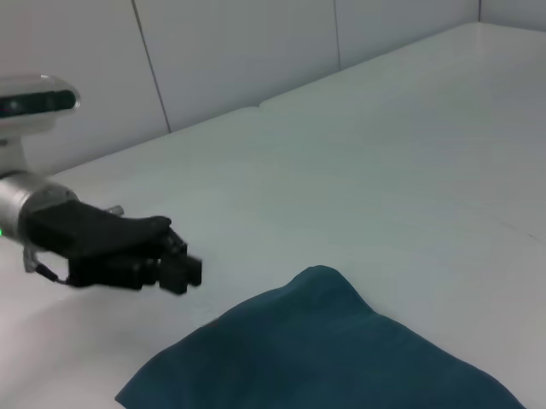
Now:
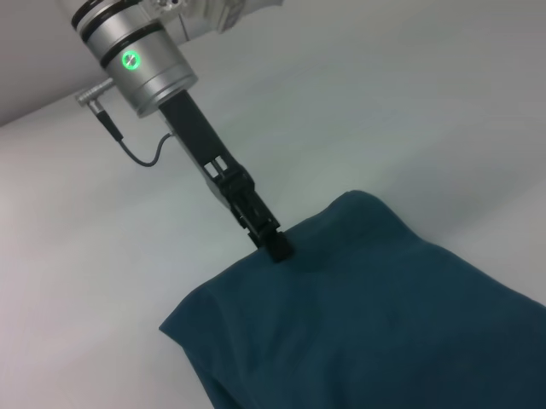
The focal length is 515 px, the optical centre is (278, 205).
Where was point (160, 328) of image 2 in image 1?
[117, 398]
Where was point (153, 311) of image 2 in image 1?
[111, 382]
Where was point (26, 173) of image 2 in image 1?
[0, 245]
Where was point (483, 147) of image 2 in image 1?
[440, 233]
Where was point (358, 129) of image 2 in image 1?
[326, 214]
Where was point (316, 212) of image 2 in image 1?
[283, 288]
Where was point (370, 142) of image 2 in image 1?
[337, 226]
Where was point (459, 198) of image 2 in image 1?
[418, 278]
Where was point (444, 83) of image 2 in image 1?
[406, 177]
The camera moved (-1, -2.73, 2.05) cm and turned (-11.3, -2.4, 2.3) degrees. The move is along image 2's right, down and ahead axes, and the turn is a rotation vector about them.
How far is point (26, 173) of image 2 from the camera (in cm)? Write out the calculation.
Match in image 1: (0, 245)
Lens distortion: small
Without the rotation = (0, 245) rotated by (11.3, 2.4, -2.3) degrees = (27, 154)
Disparity in y = 154 - 173 = -19 px
Pixels from centre = 154 - 205 = -51 px
Depth = (focal length * move down - pixels from centre * move ahead) / disparity = (515 * (-2.73) - (-51) * 2.05) / (-19) = (-1405.95 - (-104.55)) / (-19) = -1301.4 / (-19) = 68.5 cm
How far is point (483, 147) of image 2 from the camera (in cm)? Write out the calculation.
Match in image 1: (440, 233)
Lens distortion: small
Without the rotation = (440, 233) rotated by (11.3, 2.4, -2.3) degrees = (465, 123)
Disparity in y = 123 - 147 = -24 px
Pixels from centre = 123 - 205 = -82 px
Depth = (focal length * move down - pixels from centre * move ahead) / disparity = (515 * (-2.73) - (-82) * 2.05) / (-24) = (-1405.95 - (-168.1)) / (-24) = -1237.85 / (-24) = 51.6 cm
